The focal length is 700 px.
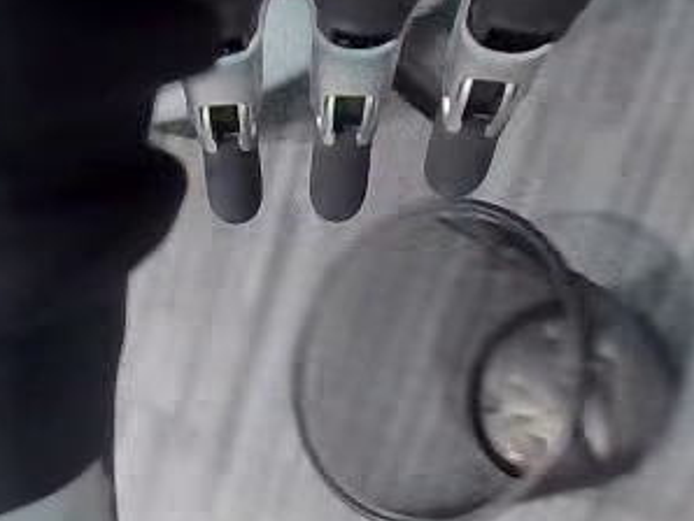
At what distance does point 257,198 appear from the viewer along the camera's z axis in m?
0.184

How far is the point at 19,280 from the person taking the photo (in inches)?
1.95

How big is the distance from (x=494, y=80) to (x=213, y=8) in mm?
83

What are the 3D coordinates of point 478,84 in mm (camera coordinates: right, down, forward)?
(22, -30, 137)

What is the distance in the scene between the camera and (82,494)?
6.1cm

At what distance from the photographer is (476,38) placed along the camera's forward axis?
0.118m

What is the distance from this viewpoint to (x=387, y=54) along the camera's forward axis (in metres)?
0.135

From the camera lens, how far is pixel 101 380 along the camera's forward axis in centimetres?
6.2

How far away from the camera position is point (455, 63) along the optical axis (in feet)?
0.438

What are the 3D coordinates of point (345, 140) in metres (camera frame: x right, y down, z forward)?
(-0.001, -0.026, 0.165)

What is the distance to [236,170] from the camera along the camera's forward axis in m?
0.154

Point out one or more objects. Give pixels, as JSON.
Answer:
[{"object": "bin", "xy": [469, 366]}]
